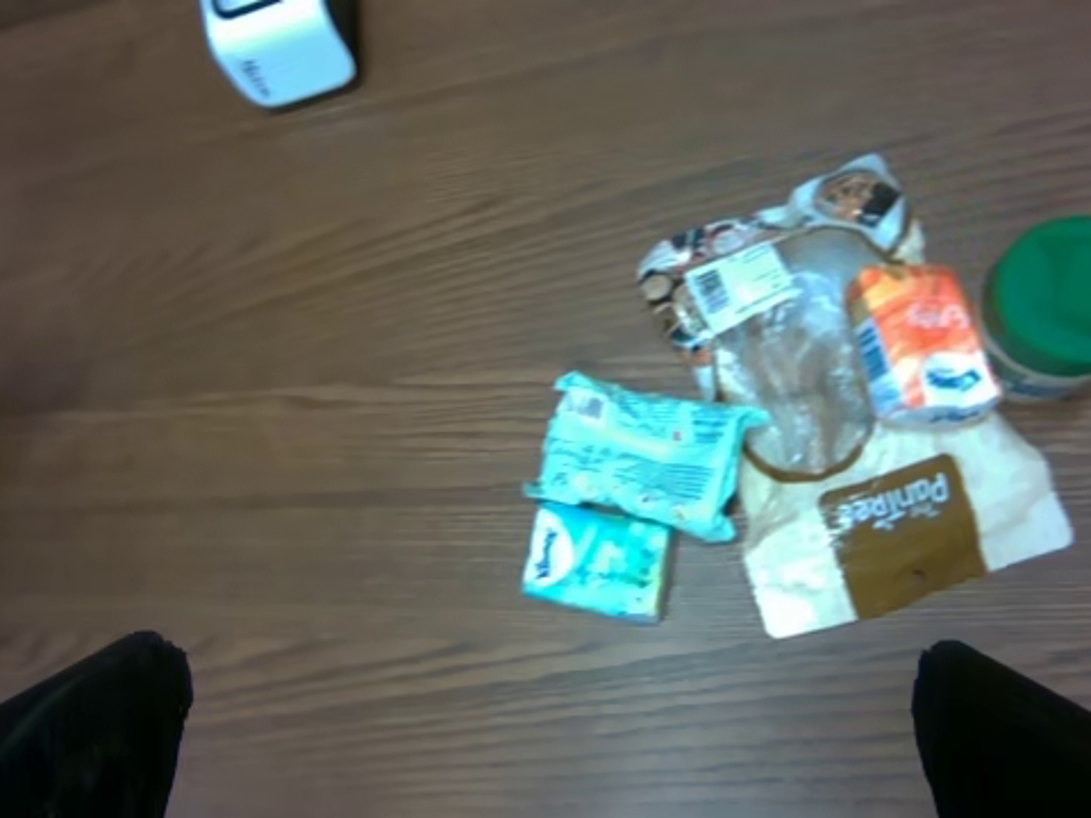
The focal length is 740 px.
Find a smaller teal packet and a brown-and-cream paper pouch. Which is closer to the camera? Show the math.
Smaller teal packet: pixel (601, 560), depth ≈ 39.2 cm
Brown-and-cream paper pouch: pixel (905, 528), depth ≈ 35.6 cm
Comparison: 35.6 < 39.2
Closer: brown-and-cream paper pouch
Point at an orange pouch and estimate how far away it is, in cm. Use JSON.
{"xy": [923, 344], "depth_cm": 34.1}
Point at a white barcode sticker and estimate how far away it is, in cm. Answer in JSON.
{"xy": [737, 282], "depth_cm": 39.6}
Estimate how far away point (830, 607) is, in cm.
36.6
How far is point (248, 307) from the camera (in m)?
0.53
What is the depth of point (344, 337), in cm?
50.0
